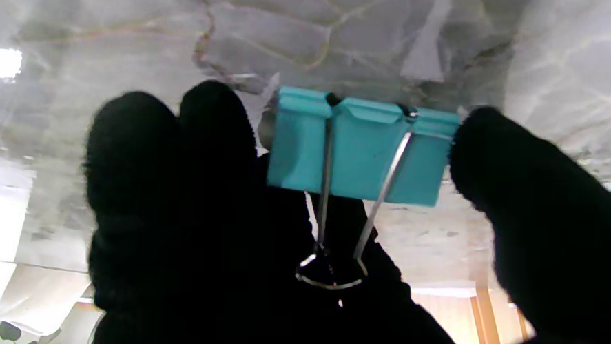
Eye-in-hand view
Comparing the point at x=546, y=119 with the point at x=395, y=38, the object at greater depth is the point at x=546, y=119.
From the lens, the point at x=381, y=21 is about 7 centimetres away.
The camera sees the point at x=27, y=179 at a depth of 19 centimetres.
